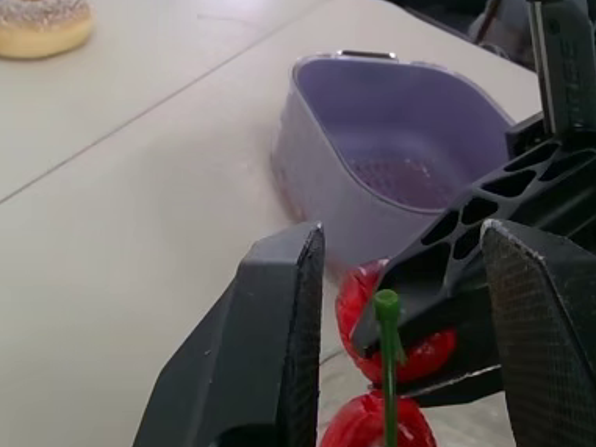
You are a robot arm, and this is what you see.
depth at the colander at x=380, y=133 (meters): 0.44
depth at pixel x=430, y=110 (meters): 0.43
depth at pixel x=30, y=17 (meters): 0.42
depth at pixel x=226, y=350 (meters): 0.06
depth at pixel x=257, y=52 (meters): 0.52
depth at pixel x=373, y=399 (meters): 0.10
